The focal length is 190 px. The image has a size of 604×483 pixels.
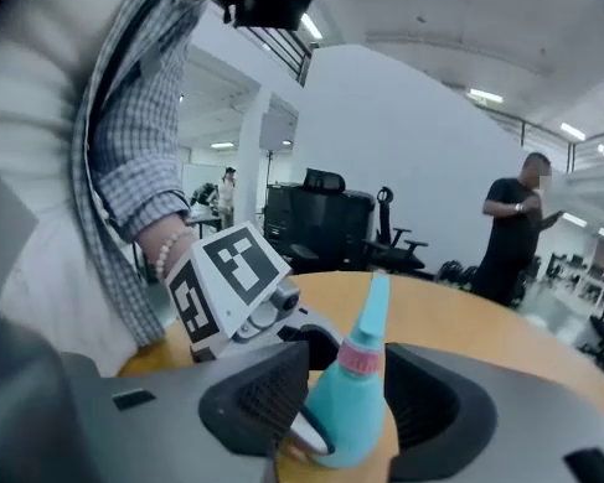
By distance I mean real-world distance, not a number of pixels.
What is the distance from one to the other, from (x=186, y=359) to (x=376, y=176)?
8.592 ft

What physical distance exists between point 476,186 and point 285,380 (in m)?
2.88

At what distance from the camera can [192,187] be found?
3.95 m

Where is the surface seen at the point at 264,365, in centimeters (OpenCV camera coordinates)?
(-1.7, 5.0, 6.8)

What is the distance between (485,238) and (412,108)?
204.6cm

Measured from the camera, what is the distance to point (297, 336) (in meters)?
0.17

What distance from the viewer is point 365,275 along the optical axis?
0.59 metres

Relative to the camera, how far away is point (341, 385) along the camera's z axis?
99mm

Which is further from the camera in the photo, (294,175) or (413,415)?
(294,175)

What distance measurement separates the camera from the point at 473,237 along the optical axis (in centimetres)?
184.4

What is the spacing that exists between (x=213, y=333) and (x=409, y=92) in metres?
3.14

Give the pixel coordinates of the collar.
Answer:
(362,359)

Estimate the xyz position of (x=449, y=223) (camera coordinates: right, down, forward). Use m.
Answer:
(1.904, -0.271, 1.971)

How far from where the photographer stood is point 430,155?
1.95 meters

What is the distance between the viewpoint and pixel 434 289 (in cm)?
51.5

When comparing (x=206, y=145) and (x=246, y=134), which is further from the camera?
(x=206, y=145)

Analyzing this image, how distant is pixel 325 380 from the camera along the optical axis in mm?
109

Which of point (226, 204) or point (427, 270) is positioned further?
point (226, 204)
